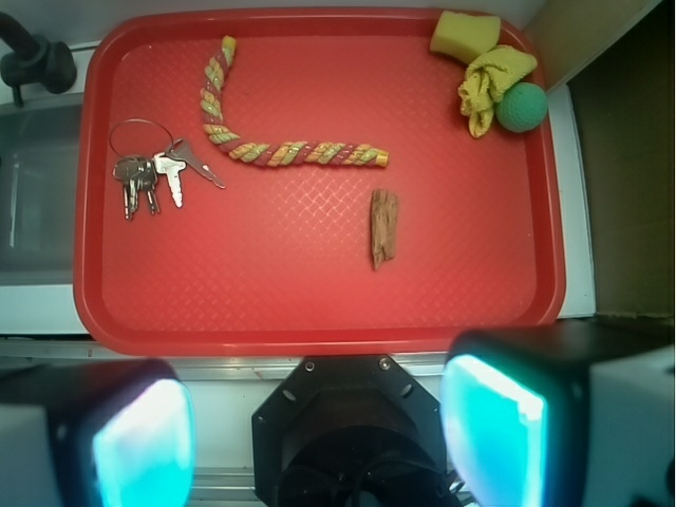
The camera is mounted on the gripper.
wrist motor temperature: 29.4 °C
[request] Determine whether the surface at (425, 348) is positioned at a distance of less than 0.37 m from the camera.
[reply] Yes.
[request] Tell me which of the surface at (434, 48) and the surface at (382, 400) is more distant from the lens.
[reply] The surface at (434, 48).
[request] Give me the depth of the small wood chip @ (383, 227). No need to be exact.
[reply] Roughly 0.29 m.
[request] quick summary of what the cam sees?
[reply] A red tray seen from above, holding a bunch of keys, a twisted rope, a piece of wood, a yellow sponge-like block, a yellow cloth and a green ball, with the gripper at the bottom edge.
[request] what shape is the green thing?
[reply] It's round, like a ball.
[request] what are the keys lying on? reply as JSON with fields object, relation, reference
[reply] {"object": "keys", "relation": "on", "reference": "red tray"}
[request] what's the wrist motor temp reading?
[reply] 29.4 °C
